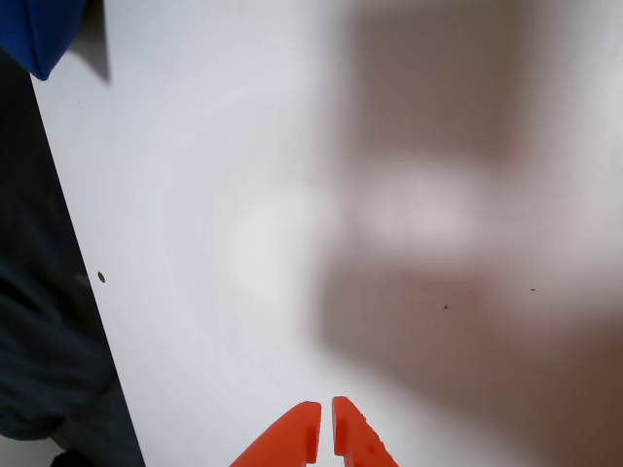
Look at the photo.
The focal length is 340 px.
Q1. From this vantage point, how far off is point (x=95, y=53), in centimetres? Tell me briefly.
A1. 12.6 centimeters or so.

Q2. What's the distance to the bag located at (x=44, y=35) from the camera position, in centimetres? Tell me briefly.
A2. Around 10.6 centimeters.

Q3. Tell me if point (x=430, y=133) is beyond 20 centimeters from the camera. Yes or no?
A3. No

